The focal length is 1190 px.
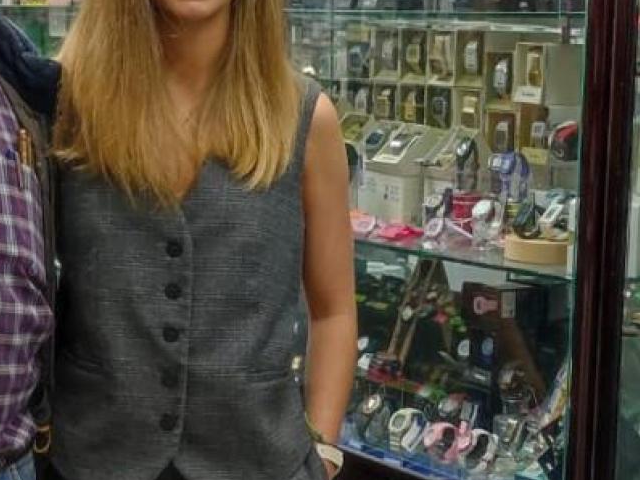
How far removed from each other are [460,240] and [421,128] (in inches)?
12.1

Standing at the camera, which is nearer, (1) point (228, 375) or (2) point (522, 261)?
(1) point (228, 375)

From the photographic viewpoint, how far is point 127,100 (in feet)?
4.82

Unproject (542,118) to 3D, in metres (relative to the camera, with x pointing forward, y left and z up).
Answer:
(2.27, -0.43, 0.23)

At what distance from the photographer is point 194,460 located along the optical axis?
147cm

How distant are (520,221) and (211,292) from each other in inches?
33.3

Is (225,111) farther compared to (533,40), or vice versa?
(533,40)

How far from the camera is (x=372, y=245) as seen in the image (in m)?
2.39

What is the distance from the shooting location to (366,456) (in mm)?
2209

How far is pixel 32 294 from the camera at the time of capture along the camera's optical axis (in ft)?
4.68

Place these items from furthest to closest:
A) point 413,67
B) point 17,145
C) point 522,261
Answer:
point 413,67 → point 522,261 → point 17,145

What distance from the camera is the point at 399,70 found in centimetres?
250

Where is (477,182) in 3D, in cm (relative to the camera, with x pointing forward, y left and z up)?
(234, -31, 11)

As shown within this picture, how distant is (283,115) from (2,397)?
1.59 feet

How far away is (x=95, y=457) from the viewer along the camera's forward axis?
149cm

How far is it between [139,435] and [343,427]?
98 cm

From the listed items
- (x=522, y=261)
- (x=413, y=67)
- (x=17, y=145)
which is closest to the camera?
(x=17, y=145)

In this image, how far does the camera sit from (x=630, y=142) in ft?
5.65

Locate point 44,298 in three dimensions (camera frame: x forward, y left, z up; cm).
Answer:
(145, 33, -7)

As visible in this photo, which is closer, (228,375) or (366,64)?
(228,375)

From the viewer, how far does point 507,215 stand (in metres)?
2.23

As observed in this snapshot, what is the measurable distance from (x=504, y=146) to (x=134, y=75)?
3.40 ft

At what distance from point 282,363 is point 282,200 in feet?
0.68
